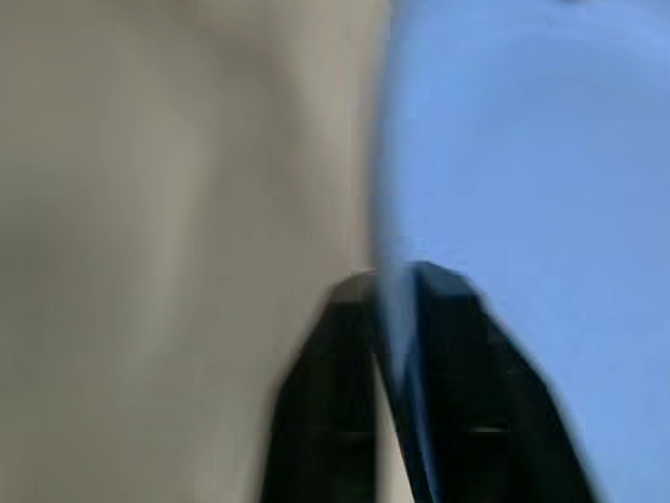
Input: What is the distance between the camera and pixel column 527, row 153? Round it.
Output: 0.12 metres from the camera.
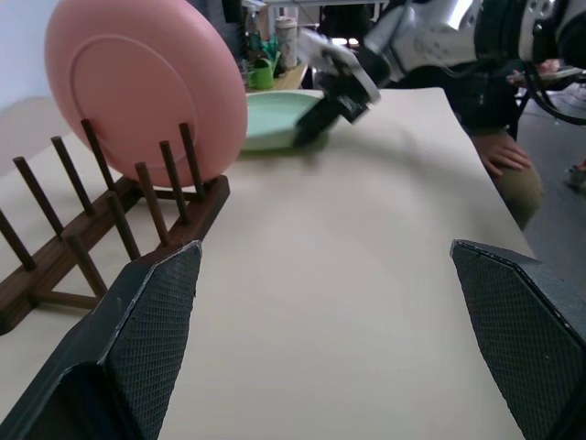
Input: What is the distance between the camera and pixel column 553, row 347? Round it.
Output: 0.06 metres from the camera.
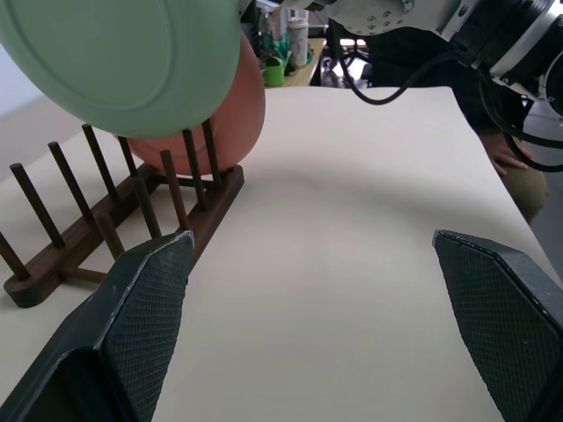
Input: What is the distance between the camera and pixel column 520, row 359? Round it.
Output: 0.07 metres from the camera.
